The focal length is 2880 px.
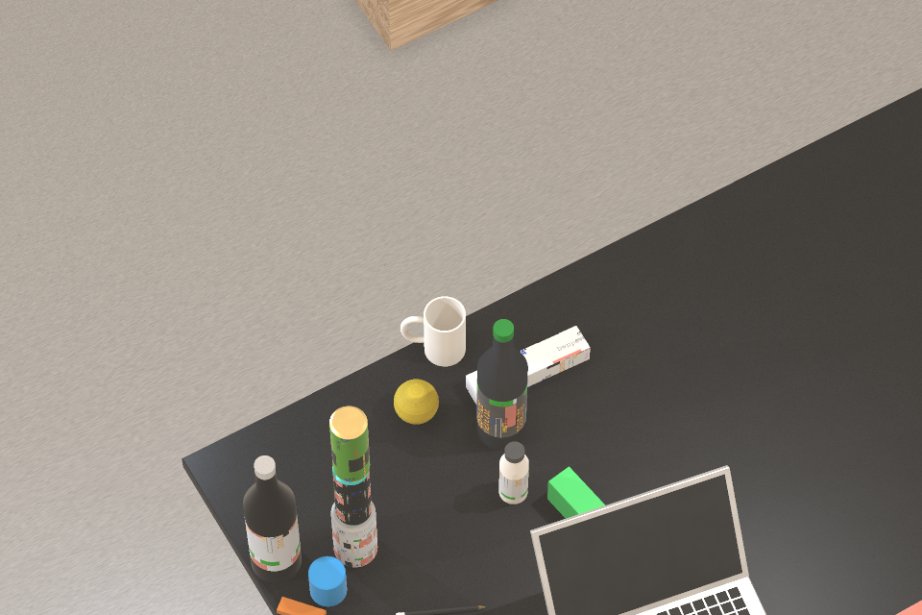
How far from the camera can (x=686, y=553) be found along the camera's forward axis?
4.252m

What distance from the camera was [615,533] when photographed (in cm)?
420.3

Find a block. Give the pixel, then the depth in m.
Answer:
(298, 608), 4.271 m

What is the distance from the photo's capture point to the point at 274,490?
4112 mm

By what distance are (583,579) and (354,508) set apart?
35.3 cm

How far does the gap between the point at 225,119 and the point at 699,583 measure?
1.833 metres

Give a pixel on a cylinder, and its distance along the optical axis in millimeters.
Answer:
(327, 580), 4243 millimeters

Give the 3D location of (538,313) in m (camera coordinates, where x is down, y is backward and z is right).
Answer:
(0.010, -4.554, 0.122)

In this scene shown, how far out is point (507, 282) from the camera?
5.517 m

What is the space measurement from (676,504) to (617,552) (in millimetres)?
111

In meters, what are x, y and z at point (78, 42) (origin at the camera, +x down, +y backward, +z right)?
(-0.534, -5.816, -0.773)

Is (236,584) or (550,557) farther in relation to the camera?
(236,584)

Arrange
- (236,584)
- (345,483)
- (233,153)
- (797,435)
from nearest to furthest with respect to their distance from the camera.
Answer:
(345,483) < (797,435) < (236,584) < (233,153)

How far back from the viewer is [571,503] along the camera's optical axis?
4312 millimetres

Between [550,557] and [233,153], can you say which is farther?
[233,153]

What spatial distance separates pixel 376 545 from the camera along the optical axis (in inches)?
169.83

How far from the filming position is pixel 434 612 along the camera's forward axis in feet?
14.024

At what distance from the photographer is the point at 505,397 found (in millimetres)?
4286

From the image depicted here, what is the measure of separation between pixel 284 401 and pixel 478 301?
0.424 m
